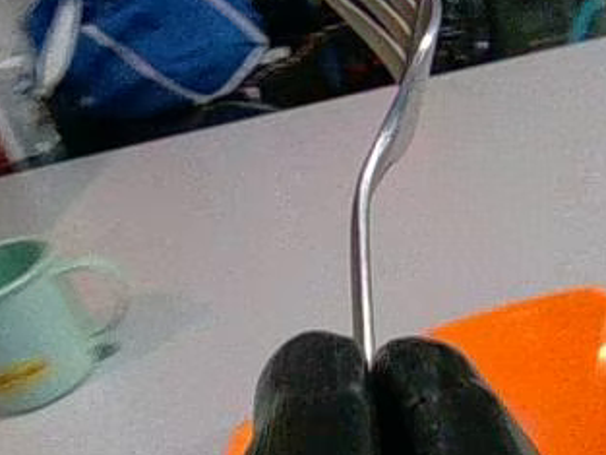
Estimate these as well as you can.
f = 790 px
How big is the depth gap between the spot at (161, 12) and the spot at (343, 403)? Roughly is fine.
The spot at (161, 12) is 0.87 meters farther back.
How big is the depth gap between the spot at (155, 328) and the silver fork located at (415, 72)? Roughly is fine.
The spot at (155, 328) is 0.37 meters farther back.
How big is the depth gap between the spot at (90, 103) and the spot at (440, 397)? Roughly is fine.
The spot at (90, 103) is 0.89 meters farther back.
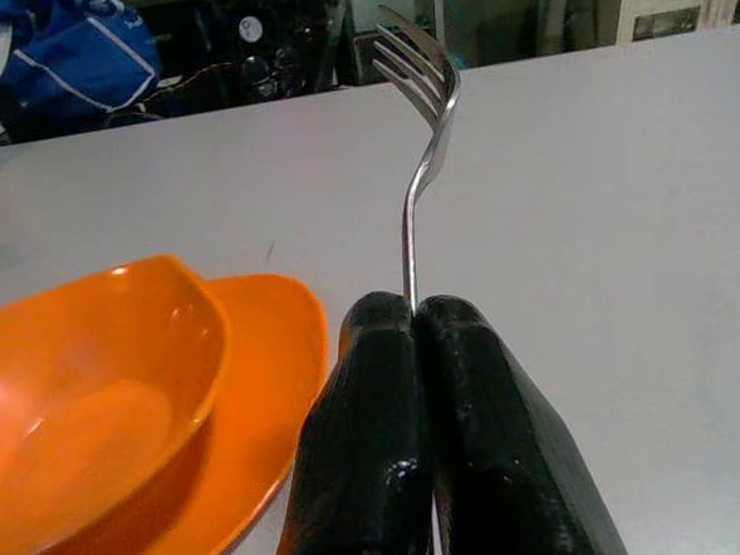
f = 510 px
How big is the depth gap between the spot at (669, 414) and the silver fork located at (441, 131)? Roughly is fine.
The spot at (669, 414) is 0.10 meters farther back.
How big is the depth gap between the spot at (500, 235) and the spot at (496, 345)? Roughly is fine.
The spot at (500, 235) is 0.28 meters farther back.
